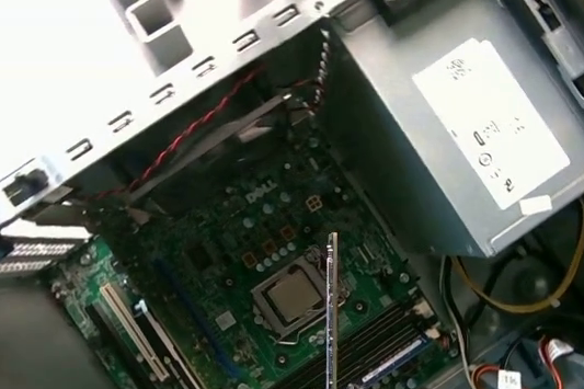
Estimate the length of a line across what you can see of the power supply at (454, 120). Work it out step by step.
Real size ≈ 12.3 cm
Opposite edges: (388, 23), (529, 229)
Apparent size = √((529 - 388)² + (229 - 23)²) = 250 px
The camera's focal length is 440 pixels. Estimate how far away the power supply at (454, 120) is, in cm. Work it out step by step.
Distance = focal length · real size / apparent size = 440 · 12.3 / 250 = 21.6 cm
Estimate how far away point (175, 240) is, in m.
0.348
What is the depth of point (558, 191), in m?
0.213
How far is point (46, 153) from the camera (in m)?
0.190
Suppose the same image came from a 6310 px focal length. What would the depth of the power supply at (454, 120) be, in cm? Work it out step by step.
Distance = focal length · real size / apparent size = 6310 · 12.3 / 250 = 310.5 cm
